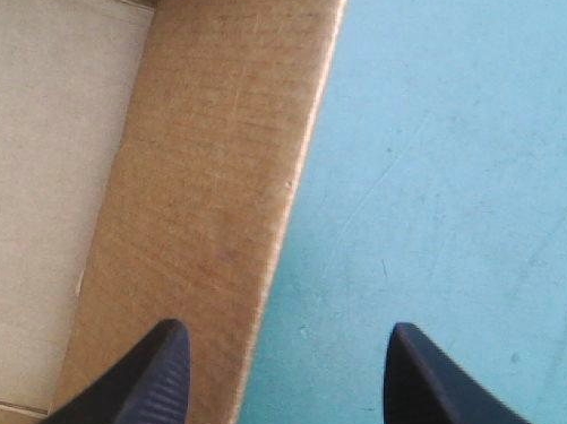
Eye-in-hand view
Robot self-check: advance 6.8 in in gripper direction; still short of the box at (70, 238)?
No
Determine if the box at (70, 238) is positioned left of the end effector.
Yes
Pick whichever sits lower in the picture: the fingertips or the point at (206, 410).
The point at (206, 410)
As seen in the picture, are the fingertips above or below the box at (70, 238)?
Below
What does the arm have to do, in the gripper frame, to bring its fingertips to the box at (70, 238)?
3.6 in left, 0.8 in down, 4.6 in forward
